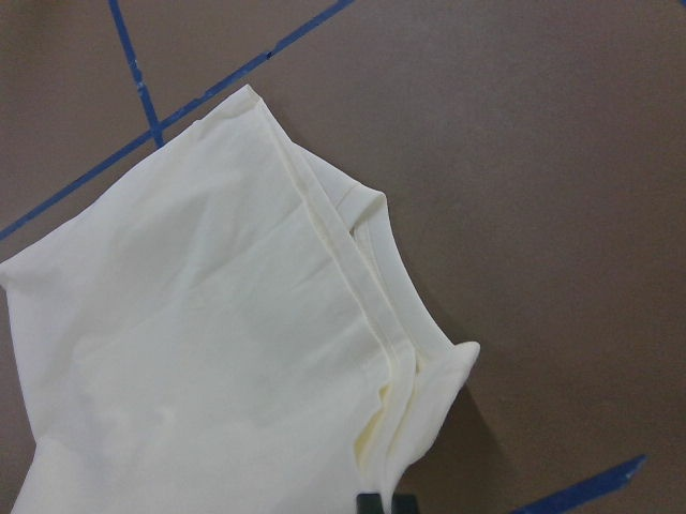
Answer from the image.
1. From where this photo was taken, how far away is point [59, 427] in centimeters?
39.7 cm.
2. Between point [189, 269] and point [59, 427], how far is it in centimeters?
16.5 cm.
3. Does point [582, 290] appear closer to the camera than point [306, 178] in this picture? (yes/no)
Yes.
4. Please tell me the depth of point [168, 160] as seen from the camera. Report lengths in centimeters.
43.8 cm.
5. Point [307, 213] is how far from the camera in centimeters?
36.9 cm.
